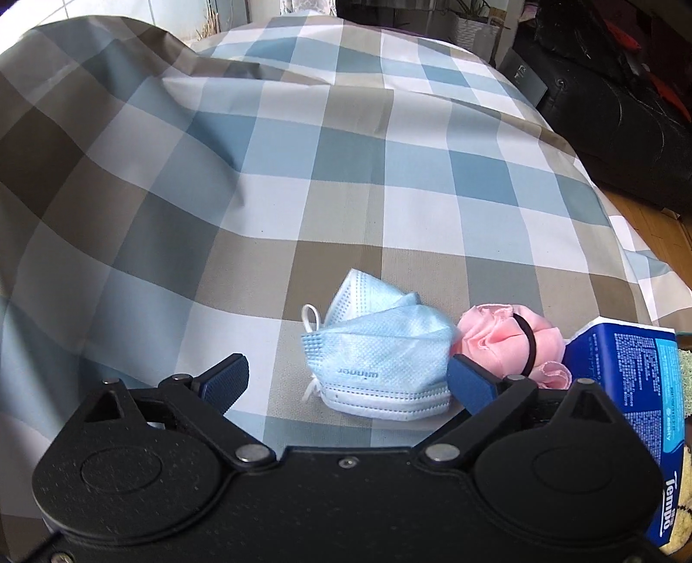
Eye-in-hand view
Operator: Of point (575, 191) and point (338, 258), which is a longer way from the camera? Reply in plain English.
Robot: Point (575, 191) is further.
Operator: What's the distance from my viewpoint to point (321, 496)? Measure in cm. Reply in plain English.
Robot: The depth is 4.9 cm.
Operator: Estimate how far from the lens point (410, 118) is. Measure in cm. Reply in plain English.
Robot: Close to 28.3 cm.
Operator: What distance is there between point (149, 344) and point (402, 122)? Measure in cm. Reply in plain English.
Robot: Looks like 28.4 cm.
